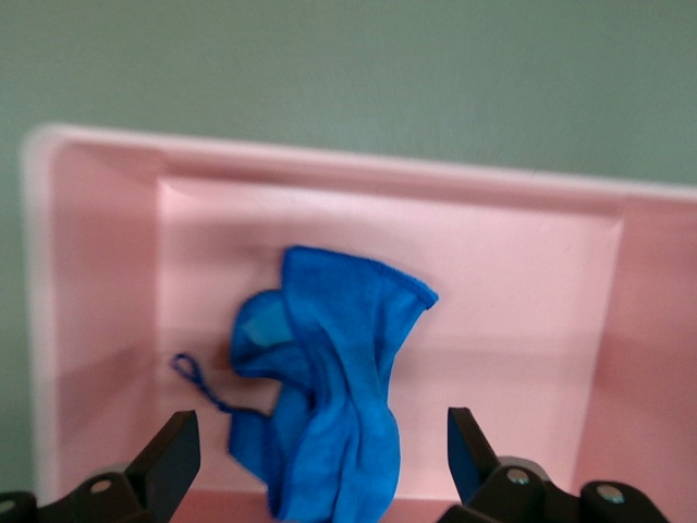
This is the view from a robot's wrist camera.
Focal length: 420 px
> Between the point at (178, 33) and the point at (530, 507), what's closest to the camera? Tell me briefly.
The point at (530, 507).
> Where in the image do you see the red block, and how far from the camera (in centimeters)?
I can't find the red block in this picture.
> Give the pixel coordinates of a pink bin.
(523, 251)
